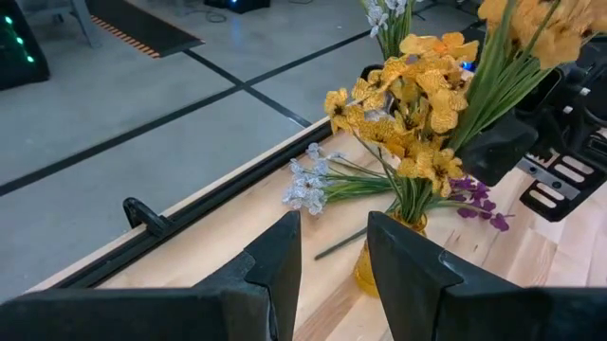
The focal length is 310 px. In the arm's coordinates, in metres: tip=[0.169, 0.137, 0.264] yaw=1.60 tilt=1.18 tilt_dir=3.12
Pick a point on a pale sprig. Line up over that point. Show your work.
Pale sprig: at (308, 185)
Where the gripper would land: below the picture
Error right in the picture ≈ 0.017 m
Error up in the picture ≈ 0.225 m
Picture right, in the arm's axes = (cos(yaw), sin(yaw)) = (cos(1.60), sin(1.60)) = (-0.029, 1.000)
Picture up, in the arm's axes = (-sin(yaw), cos(yaw)) = (-1.000, -0.029)
Move = error right × picture right + error up × picture up = 0.017 × (-0.029, 1.000) + 0.225 × (-1.000, -0.029) = (-0.225, 0.010) m
Goal = tip + move = (0.169, 0.137) + (-0.225, 0.010) = (-0.056, 0.147) m
Distance to move = √((-0.225)² + 0.010²) = 0.225 m
Lined up before moving (within 0.02 m)? 0.225 ≥ 0.02, so no
